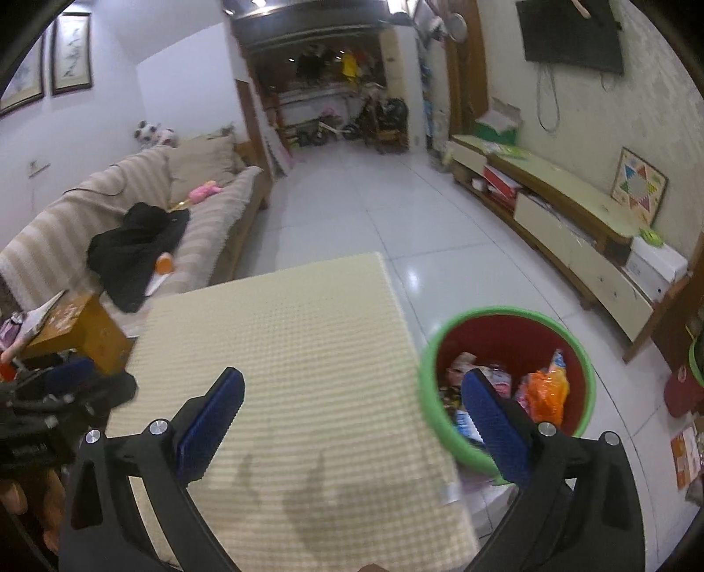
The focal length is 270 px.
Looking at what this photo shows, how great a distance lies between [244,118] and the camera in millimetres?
1631

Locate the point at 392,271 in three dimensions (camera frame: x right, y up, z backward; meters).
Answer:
(0.184, 0.110, -1.214)

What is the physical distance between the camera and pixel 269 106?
2815 millimetres

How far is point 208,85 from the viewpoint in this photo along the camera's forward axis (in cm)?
134.6

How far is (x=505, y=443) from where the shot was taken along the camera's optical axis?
69 millimetres

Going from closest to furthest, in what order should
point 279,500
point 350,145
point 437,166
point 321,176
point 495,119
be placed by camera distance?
1. point 279,500
2. point 495,119
3. point 437,166
4. point 321,176
5. point 350,145

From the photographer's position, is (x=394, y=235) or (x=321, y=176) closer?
(x=394, y=235)

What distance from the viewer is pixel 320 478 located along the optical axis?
0.245m

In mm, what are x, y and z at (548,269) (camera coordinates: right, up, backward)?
(977, 134, -1080)

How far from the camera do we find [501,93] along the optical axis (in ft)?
4.450

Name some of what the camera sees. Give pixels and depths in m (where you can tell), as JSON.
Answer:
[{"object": "low TV cabinet", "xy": [572, 229], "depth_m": 0.870}, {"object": "small red bin", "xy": [682, 392]}]

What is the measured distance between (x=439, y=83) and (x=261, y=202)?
2263 millimetres

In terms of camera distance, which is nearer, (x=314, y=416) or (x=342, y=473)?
(x=342, y=473)

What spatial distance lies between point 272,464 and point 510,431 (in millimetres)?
282

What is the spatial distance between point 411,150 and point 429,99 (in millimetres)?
714

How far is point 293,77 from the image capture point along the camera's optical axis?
3.202 meters

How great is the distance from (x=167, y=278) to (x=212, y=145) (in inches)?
48.20

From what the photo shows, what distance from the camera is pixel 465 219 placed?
1.507m
